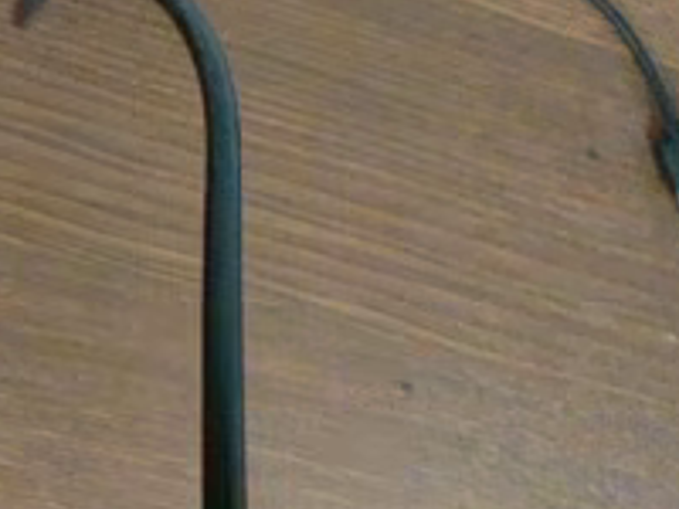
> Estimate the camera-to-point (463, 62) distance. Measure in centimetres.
Somewhere near 35.0 centimeters.
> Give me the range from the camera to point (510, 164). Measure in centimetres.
Looks like 35.3 centimeters.
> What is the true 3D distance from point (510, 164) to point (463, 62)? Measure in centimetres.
They're about 3.4 centimeters apart.
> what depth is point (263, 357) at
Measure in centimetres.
That's 33.3 centimeters.
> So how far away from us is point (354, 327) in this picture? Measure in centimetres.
34.0 centimeters or so.
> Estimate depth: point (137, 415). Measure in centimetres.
Around 32.4 centimeters.
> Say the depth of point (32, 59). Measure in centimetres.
Around 32.0 centimeters.
